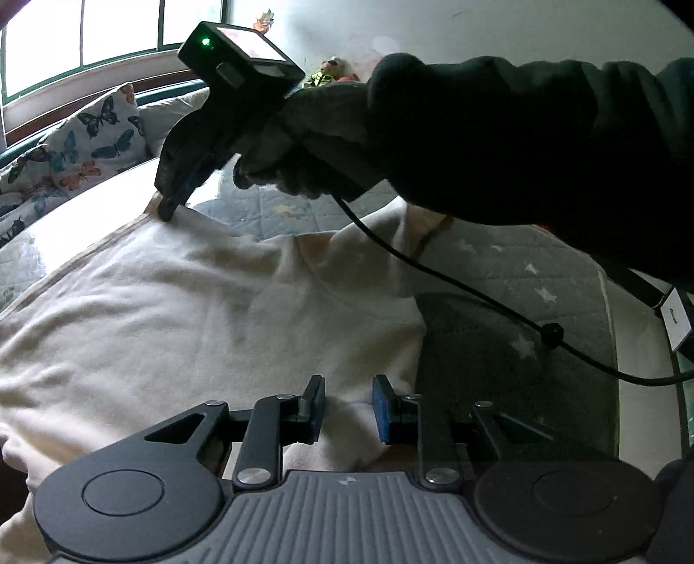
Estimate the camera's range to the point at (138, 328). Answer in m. ~0.186 m
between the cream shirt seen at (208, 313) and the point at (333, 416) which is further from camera the cream shirt seen at (208, 313)
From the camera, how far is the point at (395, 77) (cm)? ~16.5 cm
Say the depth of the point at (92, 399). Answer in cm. ~14.3 cm
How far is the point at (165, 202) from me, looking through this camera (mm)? ~254 mm
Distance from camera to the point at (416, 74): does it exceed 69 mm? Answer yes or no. yes
